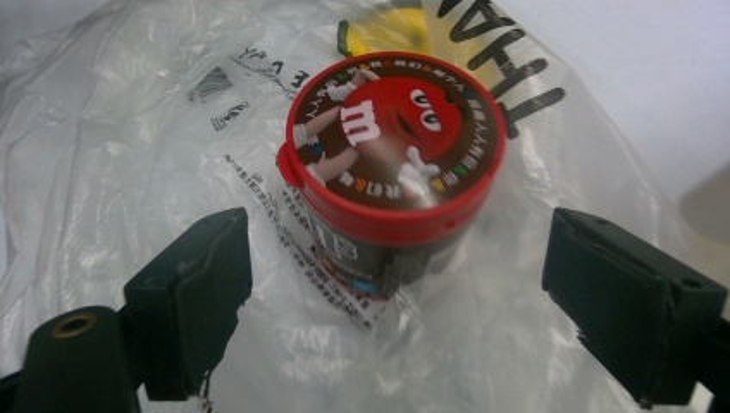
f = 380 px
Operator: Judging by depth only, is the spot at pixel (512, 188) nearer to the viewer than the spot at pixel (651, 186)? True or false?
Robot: False.
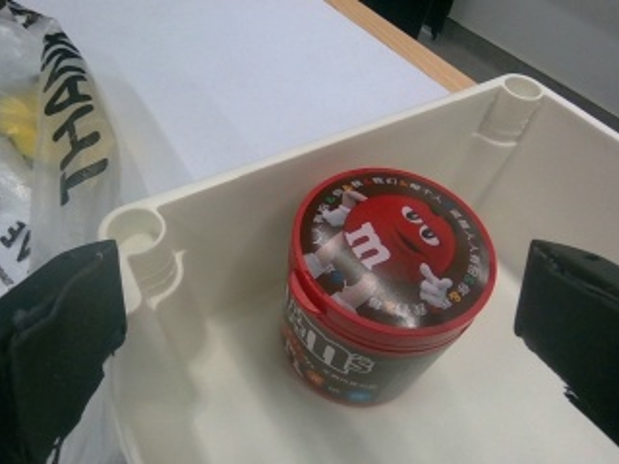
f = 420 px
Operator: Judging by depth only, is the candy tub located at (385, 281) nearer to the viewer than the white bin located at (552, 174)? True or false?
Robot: True.
